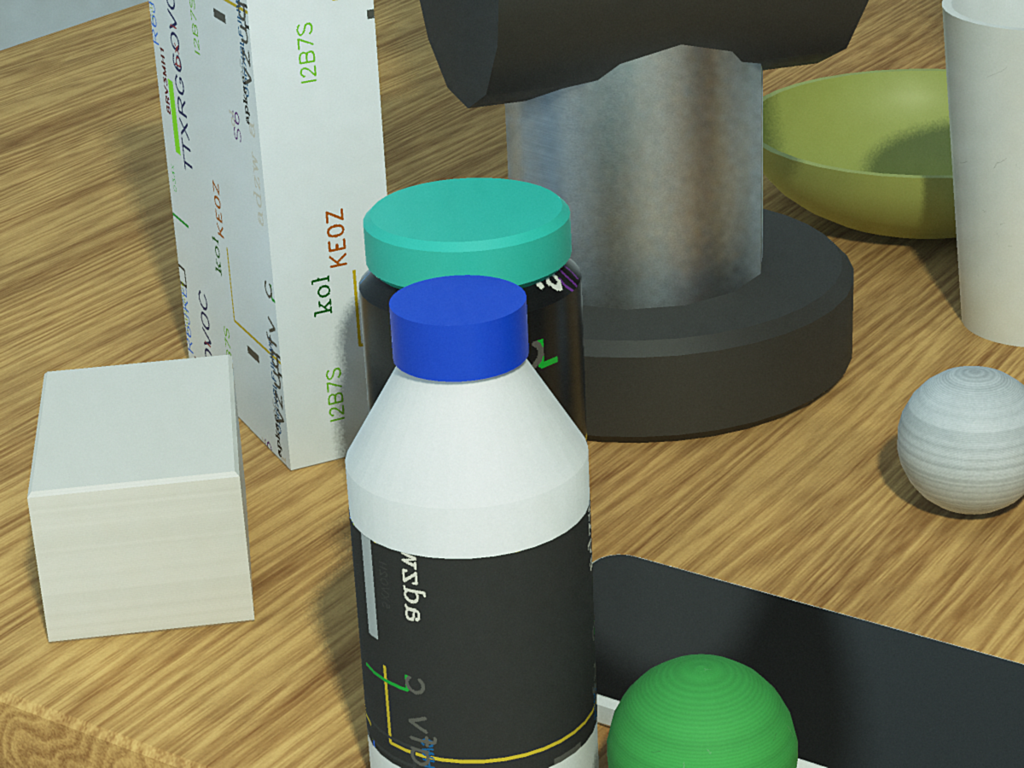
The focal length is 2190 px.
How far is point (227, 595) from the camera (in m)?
0.593
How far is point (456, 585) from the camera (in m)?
0.477
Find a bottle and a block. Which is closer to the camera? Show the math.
Bottle: at (472, 544), depth: about 47.3 cm
Block: at (140, 500), depth: about 57.9 cm
Comparison: 47.3 < 57.9
Closer: bottle
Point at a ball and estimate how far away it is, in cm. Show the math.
Pixel: (965, 439)
Opposite edges: (960, 367), (960, 513)
Apparent span = 513 - 367 = 146 px
Real span: about 4.2 cm
Distance = focal length * real span / apparent span = 2190 * 4.2 / 146 = 63.0 cm
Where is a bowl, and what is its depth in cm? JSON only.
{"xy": [865, 139], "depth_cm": 91.9}
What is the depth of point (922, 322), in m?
0.772
